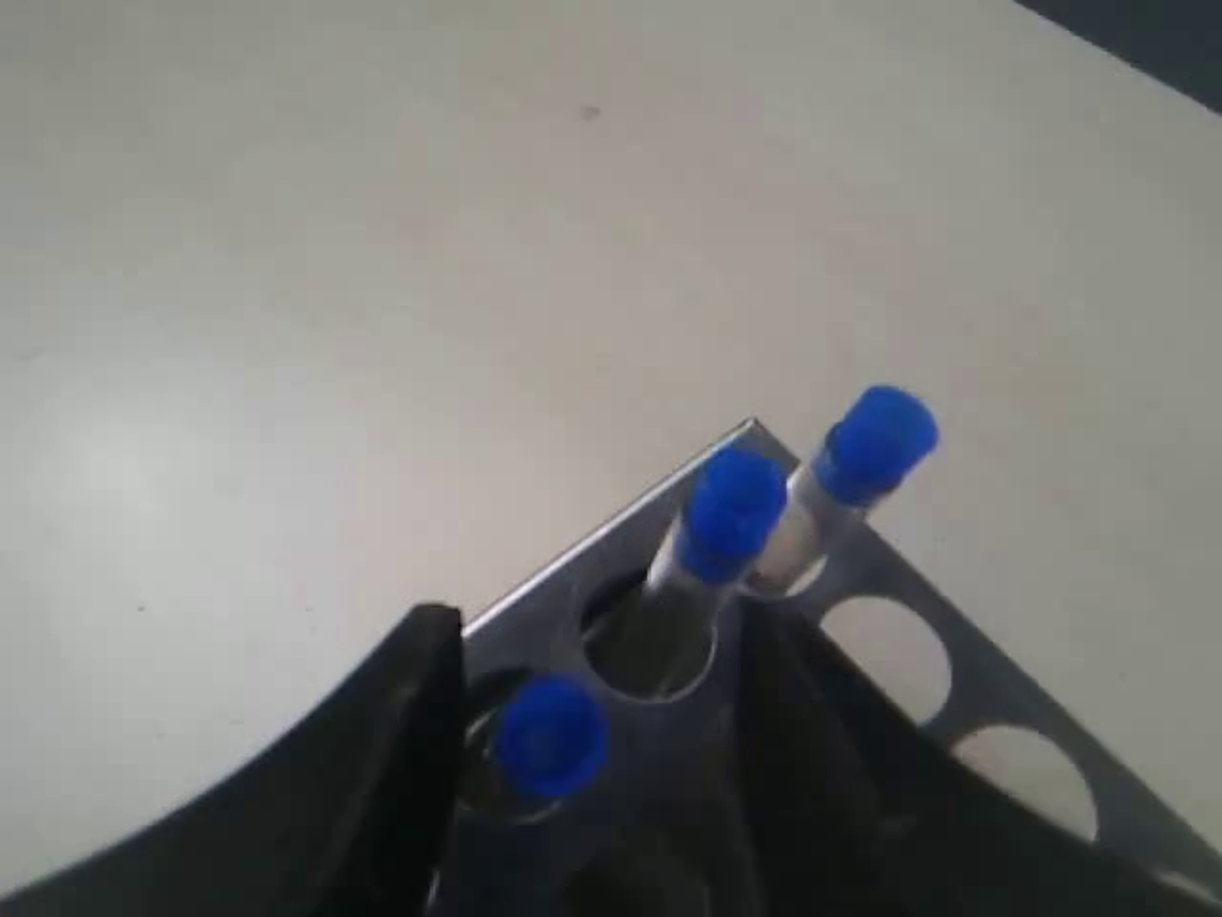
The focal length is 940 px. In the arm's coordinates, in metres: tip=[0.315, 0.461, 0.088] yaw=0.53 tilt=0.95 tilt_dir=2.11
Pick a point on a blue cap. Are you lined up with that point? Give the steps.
Blue cap: pixel (884, 434)
Spot straight below the gripper: (601, 722)
Error right in the image ≈ 0.039 m
Error up in the image ≈ 0.031 m
Image right, in the arm's axes = (cos(yaw), sin(yaw)) = (cos(0.53), sin(0.53)) = (0.863, 0.506)
Image up, in the arm's axes = (-sin(yaw), cos(yaw)) = (-0.506, 0.863)
Move = error right × image right + error up × image up = 0.039 × (0.863, 0.506) + 0.031 × (-0.506, 0.863) = (0.018, 0.046) m
Target = tip + move = (0.315, 0.461) + (0.018, 0.046) = (0.333, 0.507) m
Distance to move = √(0.018² + 0.046²) = 0.049 m
Lined up (within 0.02 m)? 0.049 ≥ 0.02, so no
